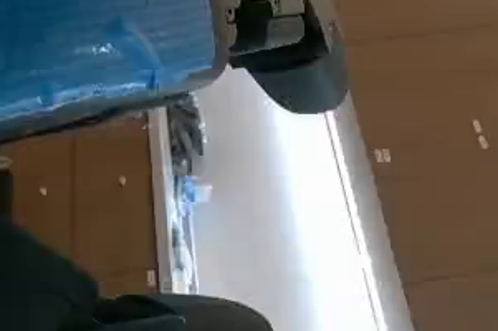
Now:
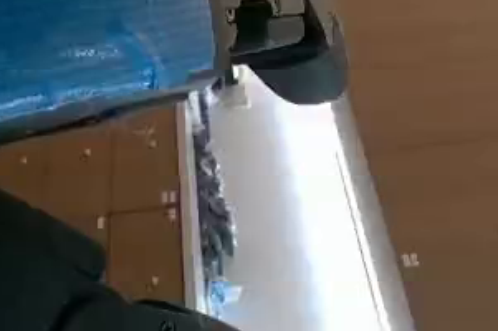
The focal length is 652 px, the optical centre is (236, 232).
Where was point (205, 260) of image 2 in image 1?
[175, 160]
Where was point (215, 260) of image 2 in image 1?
[185, 159]
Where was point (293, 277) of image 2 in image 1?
[265, 175]
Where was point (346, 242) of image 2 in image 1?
[318, 139]
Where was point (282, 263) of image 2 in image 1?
[253, 161]
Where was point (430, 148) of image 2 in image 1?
[406, 39]
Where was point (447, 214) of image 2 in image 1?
[421, 108]
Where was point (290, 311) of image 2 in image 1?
[262, 210]
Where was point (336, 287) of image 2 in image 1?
[308, 184]
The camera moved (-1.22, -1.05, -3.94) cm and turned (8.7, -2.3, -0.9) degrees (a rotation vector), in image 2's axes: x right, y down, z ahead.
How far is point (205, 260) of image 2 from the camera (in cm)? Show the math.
Same point in image 1: (175, 160)
Lens distortion: small
Without the rotation = (175, 160) rotated by (-8.7, 2.3, 0.9) degrees = (202, 259)
Shift in x = 202 - 205 = -3 px, too small to triangulate
Depth by eye ≈ 252.6 cm
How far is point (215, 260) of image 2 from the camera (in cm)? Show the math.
Same point in image 1: (185, 159)
Lens distortion: small
Without the rotation = (185, 159) rotated by (-8.7, 2.3, 0.9) degrees = (212, 258)
Shift in x = 212 - 215 = -3 px, too small to triangulate
Depth by eye ≈ 254.2 cm
